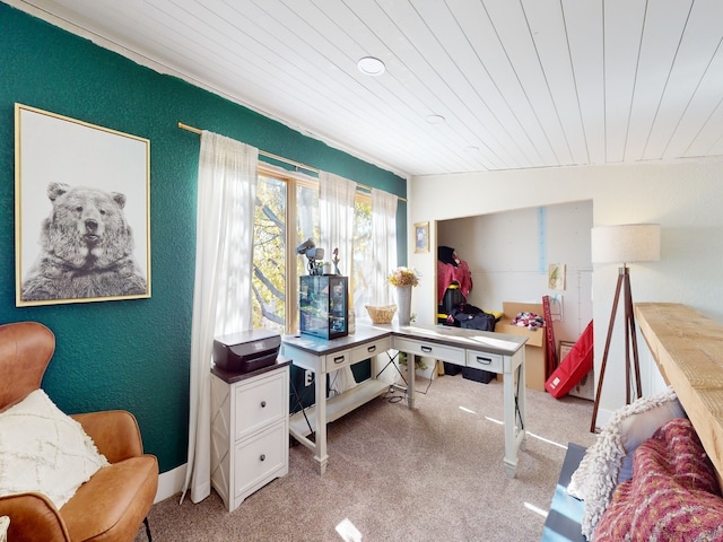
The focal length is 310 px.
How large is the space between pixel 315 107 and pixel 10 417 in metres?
2.21

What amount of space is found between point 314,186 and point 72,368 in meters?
2.00

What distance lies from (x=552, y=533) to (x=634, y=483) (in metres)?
0.41

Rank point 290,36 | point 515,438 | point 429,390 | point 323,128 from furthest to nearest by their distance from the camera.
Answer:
1. point 429,390
2. point 323,128
3. point 515,438
4. point 290,36

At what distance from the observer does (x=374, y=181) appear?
11.1 ft

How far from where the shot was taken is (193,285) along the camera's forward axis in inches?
76.7

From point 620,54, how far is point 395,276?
1998 millimetres

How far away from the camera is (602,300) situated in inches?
106

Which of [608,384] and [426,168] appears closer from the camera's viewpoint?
[608,384]

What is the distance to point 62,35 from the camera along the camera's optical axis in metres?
1.48

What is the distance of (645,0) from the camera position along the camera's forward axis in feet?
3.54

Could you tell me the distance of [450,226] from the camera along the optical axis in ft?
14.7

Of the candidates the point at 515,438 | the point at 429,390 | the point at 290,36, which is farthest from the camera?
the point at 429,390

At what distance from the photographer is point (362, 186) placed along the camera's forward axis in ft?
10.5

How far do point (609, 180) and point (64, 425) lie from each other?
12.7ft

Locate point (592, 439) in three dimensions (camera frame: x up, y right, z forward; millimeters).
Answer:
(-1324, 1811, 2443)

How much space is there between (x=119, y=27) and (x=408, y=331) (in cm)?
256

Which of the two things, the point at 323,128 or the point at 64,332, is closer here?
the point at 64,332

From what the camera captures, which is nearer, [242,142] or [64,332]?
[64,332]

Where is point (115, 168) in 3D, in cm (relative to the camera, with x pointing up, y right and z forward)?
(53, -129, 163)

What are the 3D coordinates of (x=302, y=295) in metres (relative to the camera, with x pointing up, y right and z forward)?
(-0.20, -0.49, 2.56)

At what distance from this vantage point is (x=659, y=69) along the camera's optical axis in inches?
55.1

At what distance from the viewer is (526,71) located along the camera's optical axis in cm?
153
